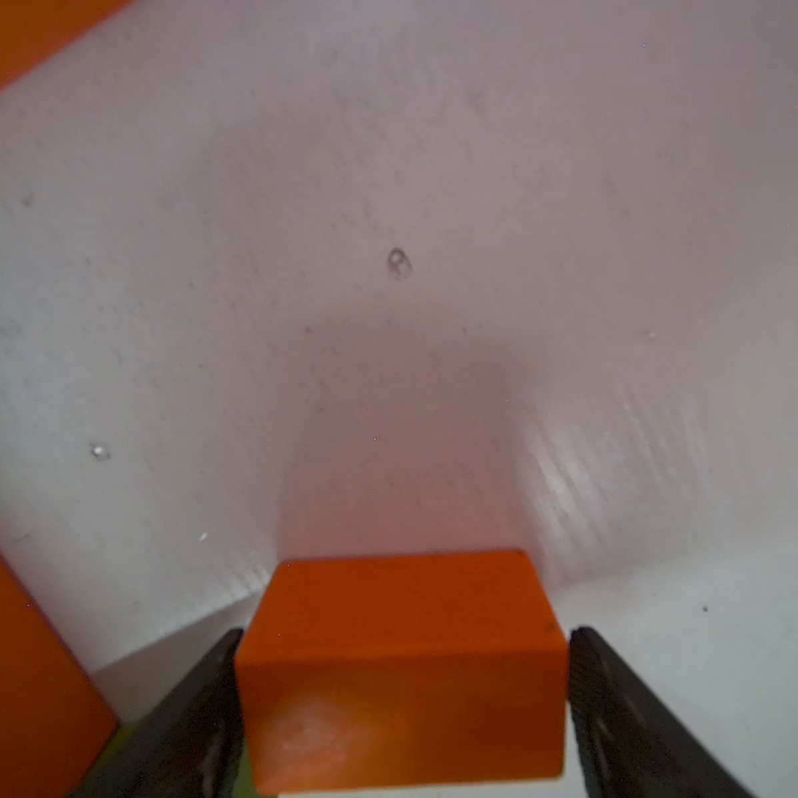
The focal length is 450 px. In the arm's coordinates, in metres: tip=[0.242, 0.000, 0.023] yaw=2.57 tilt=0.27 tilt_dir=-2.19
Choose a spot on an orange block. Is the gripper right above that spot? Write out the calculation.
Orange block: pixel (399, 622)
Where the gripper would land: (420, 653)
Offset right in the picture ≈ -0.004 m
Offset up in the picture ≈ 0.014 m
Picture right, in the arm's axes = (cos(yaw), sin(yaw)) = (cos(2.57), sin(2.57)) = (-0.841, 0.541)
Picture up, in the arm's axes = (-sin(yaw), cos(yaw)) = (-0.541, -0.841)
Move = offset right * picture right + offset up * picture up = -0.004 * (-0.841, 0.541) + 0.014 * (-0.541, -0.841) = (-0.004, -0.014) m
Target = tip + move = (0.242, 0.000) + (-0.004, -0.014) = (0.238, -0.014) m
Length of the move = sqrt((-0.004)^2 + (-0.014)^2) = 0.015 m
Lined up (within 0.02 m)? 0.015 < 0.02, so yes
